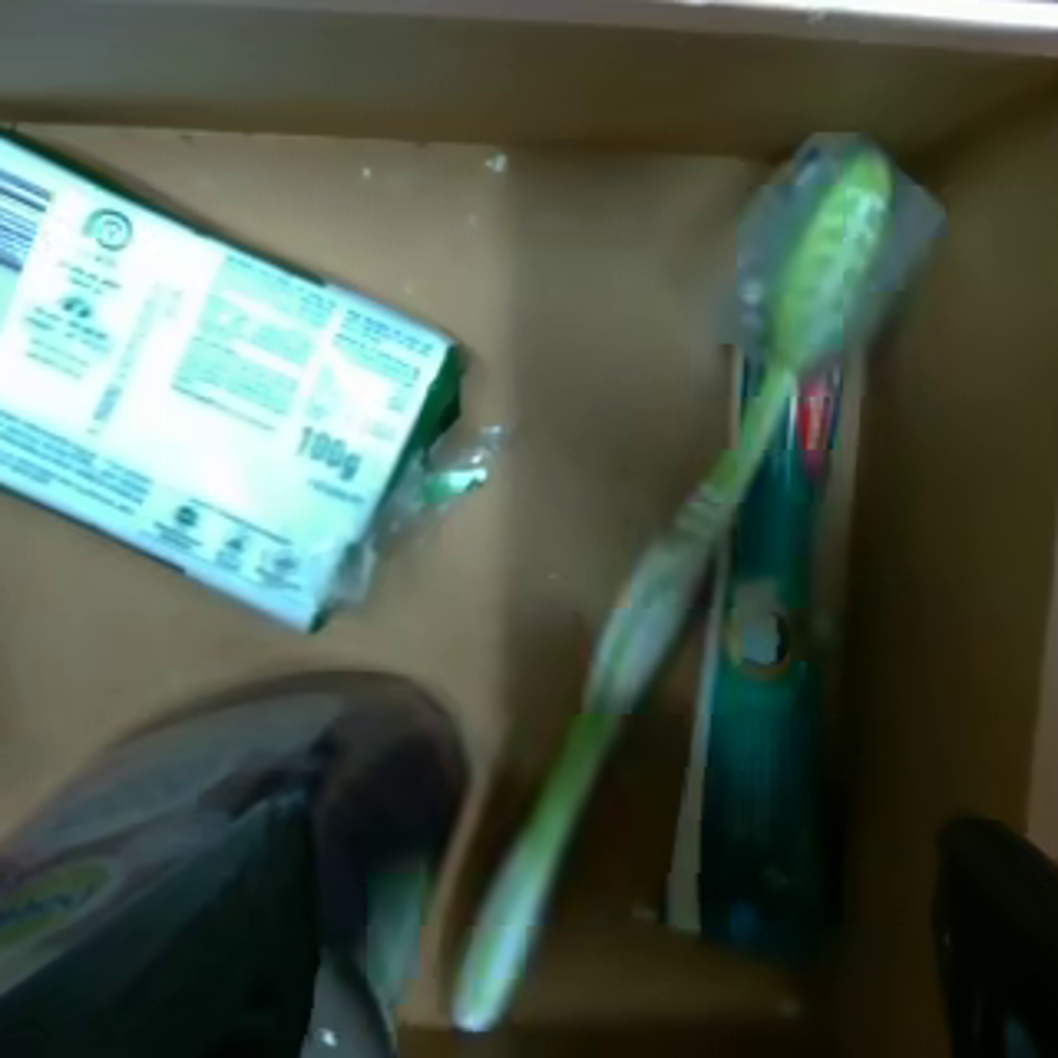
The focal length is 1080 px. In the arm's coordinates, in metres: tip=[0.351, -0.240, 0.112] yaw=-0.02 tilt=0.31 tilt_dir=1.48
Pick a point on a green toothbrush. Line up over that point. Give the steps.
Green toothbrush: pixel (682, 560)
Going straight down, the gripper lands at: (617, 545)
Gap right in the picture ≈ 0.012 m
Gap up in the picture ≈ 0.000 m
Picture right, in the arm's axes = (cos(yaw), sin(yaw)) = (cos(-0.02), sin(-0.02)) = (1.000, -0.020)
Picture up, in the arm's axes = (-sin(yaw), cos(yaw)) = (0.020, 1.000)
Move = gap right * picture right + gap up * picture up = 0.012 * (1.000, -0.020) + 0.000 * (0.020, 1.000) = (0.012, 0.000) m
Target = tip + move = (0.351, -0.240) + (0.012, 0.000) = (0.363, -0.240) m
Distance to move = sqrt(0.012^2 + 0.000^2) = 0.012 m
Already lined up (within 0.02 m)? 0.012 < 0.02, so yes
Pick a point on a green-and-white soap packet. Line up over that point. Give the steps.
Green-and-white soap packet: pixel (143, 365)
Going straight down, the gripper lands at: (617, 545)
Gap right in the picture ≈ -0.079 m
Gap up in the picture ≈ 0.036 m
Picture right, in the arm's axes = (cos(yaw), sin(yaw)) = (cos(-0.02), sin(-0.02)) = (1.000, -0.020)
Picture up, in the arm's axes = (-sin(yaw), cos(yaw)) = (0.020, 1.000)
Move = gap right * picture right + gap up * picture up = -0.079 * (1.000, -0.020) + 0.036 * (0.020, 1.000) = (-0.078, 0.038) m
Target = tip + move = (0.351, -0.240) + (-0.078, 0.038) = (0.273, -0.202) m
Distance to move = sqrt((-0.078)^2 + 0.038^2) = 0.087 m
Already lined up (within 0.02 m)? 0.087 >= 0.02, so no
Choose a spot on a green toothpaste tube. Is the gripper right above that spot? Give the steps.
Green toothpaste tube: pixel (772, 709)
Going straight down, the gripper lands at: (617, 545)
Gap right in the picture ≈ 0.029 m
Gap up in the picture ≈ -0.026 m
Picture right, in the arm's axes = (cos(yaw), sin(yaw)) = (cos(-0.02), sin(-0.02)) = (1.000, -0.020)
Picture up, in the arm's axes = (-sin(yaw), cos(yaw)) = (0.020, 1.000)
Move = gap right * picture right + gap up * picture up = 0.029 * (1.000, -0.020) + (-0.026) * (0.020, 1.000) = (0.028, -0.027) m
Target = tip + move = (0.351, -0.240) + (0.028, -0.027) = (0.379, -0.267) m
Distance to move = sqrt(0.028^2 + (-0.027)^2) = 0.039 m
Lined up (within 0.02 m)? 0.039 >= 0.02, so no
